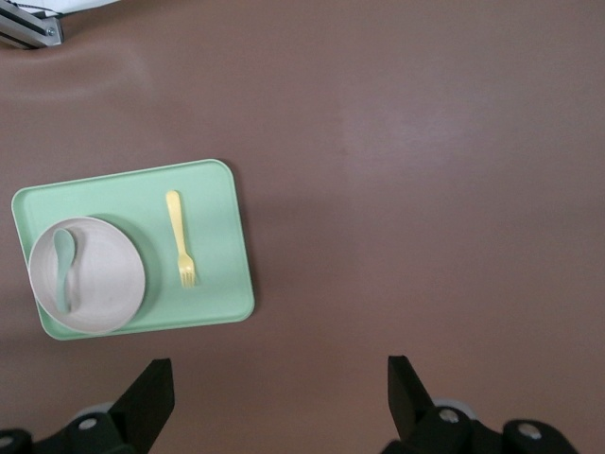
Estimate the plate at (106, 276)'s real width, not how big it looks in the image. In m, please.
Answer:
Just about 0.19 metres.
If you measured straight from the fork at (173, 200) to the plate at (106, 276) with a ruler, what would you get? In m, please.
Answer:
The distance is about 0.18 metres.
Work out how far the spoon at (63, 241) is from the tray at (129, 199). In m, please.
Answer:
Around 0.13 metres, point to point.
